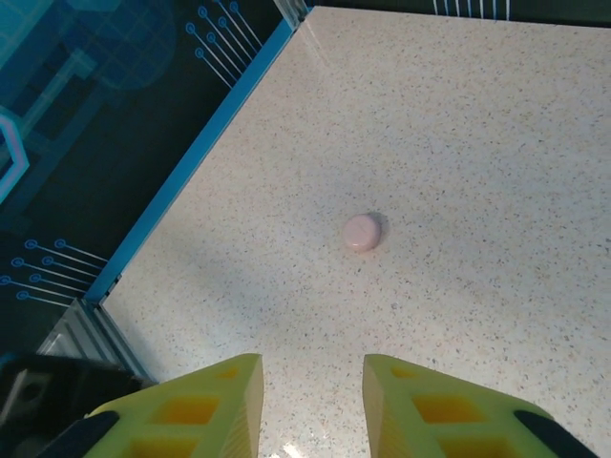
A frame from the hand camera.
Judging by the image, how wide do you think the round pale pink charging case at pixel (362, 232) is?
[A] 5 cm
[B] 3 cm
[A]
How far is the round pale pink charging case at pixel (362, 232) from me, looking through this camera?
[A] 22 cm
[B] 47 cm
[B]
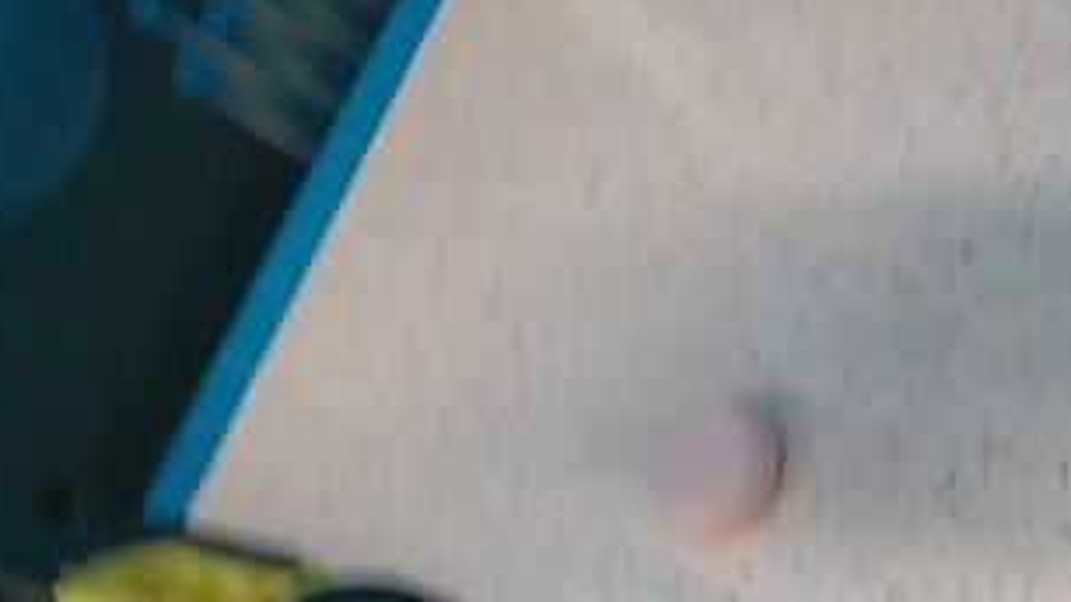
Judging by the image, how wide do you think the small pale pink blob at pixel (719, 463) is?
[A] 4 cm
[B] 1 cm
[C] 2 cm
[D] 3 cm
[A]
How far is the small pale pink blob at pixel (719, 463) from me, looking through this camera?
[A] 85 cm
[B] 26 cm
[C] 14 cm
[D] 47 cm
[D]
